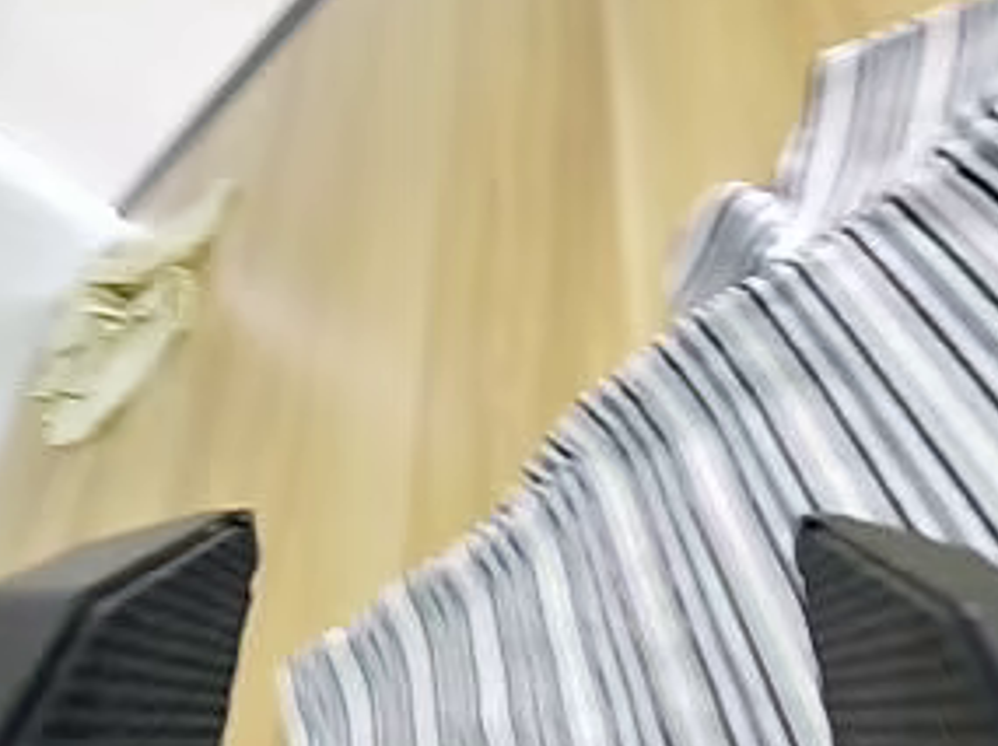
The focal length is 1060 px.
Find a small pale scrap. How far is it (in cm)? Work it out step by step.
Position in the image: (113, 330)
Opposite edges: (36, 424), (223, 187)
Apparent size = √((223 − 36)² + (424 − 187)²) = 302 px
True size ≈ 24.6 cm
Distance from the camera = focal length × true size / apparent size = 1060 × 24.6 / 302 = 86.3 cm
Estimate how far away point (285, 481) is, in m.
0.52
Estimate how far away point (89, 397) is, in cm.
78.9
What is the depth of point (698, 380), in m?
0.34
